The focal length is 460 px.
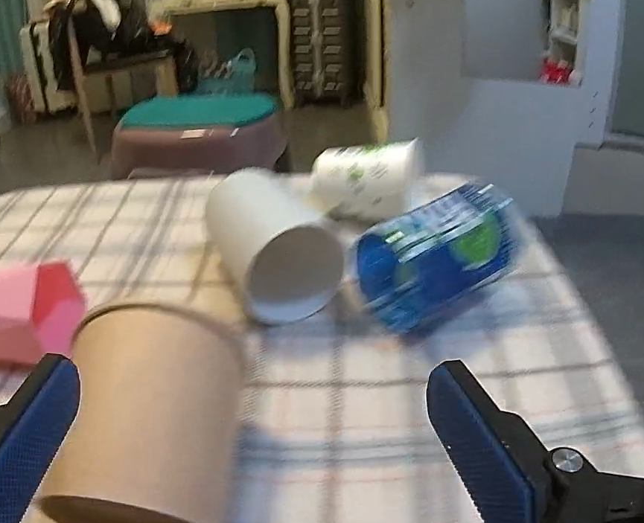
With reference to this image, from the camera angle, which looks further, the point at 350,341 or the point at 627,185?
the point at 627,185

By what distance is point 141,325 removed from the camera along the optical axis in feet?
0.570

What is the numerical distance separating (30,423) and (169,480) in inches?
2.85

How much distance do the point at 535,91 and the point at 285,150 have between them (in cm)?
79.5

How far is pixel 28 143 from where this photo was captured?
2.117 metres

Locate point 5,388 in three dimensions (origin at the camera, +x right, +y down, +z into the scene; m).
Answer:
(-0.196, 0.085, 0.232)

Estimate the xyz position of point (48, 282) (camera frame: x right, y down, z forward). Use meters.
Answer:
(-0.162, 0.015, 0.239)

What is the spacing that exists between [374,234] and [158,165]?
0.622 m

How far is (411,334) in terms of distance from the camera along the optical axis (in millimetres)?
285

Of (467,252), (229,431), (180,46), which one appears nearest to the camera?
(229,431)

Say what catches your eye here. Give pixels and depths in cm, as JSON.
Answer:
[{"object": "blue printed cup", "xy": [438, 257], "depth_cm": 25.5}, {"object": "table", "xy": [404, 439], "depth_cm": 22.2}, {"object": "brown paper cup", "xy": [148, 420], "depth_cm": 14.7}, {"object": "pink faceted cup", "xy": [9, 309], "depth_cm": 21.7}, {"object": "white cup", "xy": [273, 245], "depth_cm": 25.9}]

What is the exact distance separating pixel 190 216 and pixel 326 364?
21.2cm

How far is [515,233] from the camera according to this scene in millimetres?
286

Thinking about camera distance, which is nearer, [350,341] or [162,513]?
[162,513]

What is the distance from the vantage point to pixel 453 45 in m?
1.104

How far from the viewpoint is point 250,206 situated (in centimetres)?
28.9

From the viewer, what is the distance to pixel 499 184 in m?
1.344

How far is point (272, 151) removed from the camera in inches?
32.64
